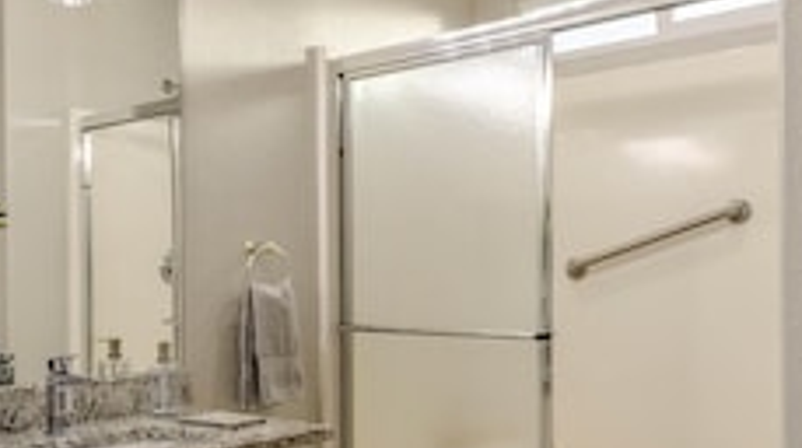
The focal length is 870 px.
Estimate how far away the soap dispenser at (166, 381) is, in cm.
223.6
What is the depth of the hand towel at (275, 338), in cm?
243.9
